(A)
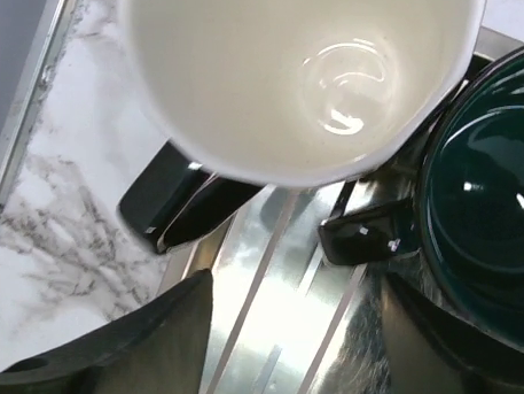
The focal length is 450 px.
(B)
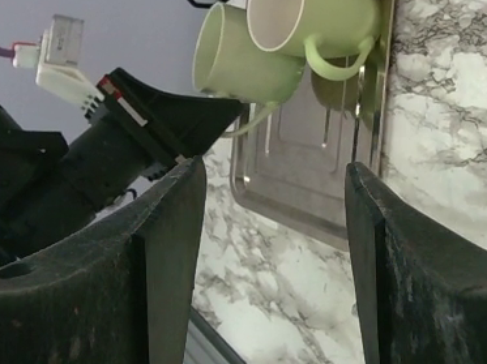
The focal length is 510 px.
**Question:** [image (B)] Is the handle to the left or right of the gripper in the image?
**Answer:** right

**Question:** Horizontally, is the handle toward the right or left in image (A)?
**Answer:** right

